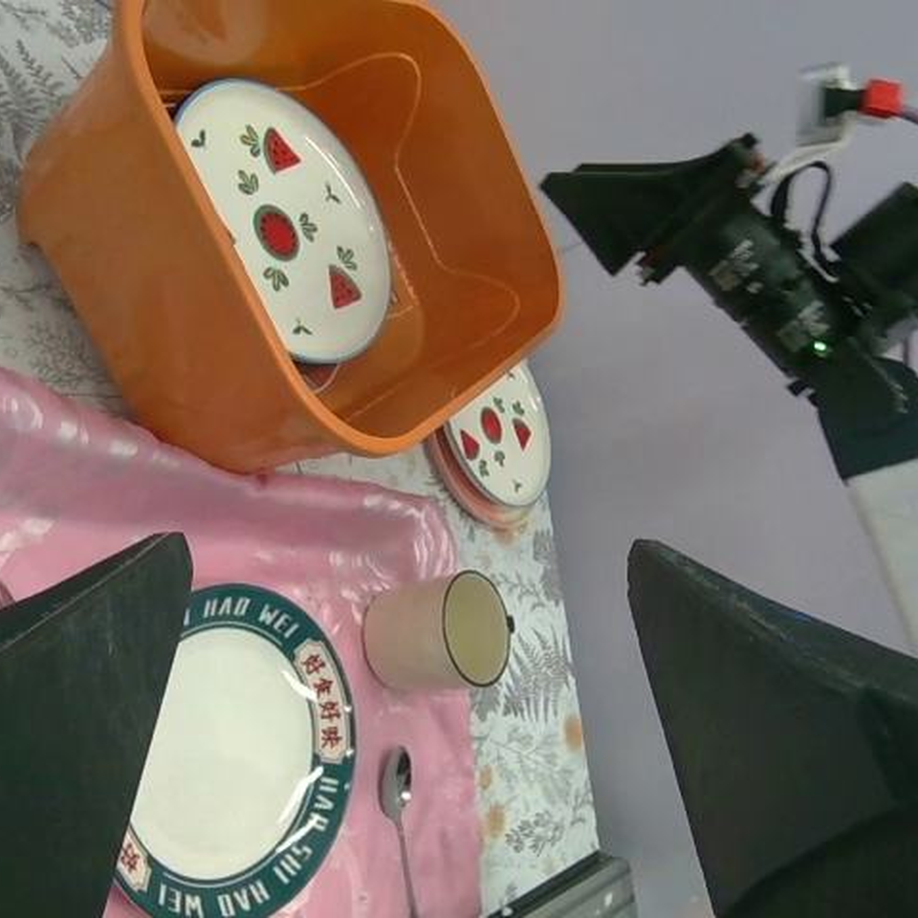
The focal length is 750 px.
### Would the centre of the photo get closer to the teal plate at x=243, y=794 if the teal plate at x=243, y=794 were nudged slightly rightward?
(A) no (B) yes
(B)

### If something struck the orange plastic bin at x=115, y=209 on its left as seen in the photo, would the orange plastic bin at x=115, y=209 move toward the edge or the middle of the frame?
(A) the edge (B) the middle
(B)

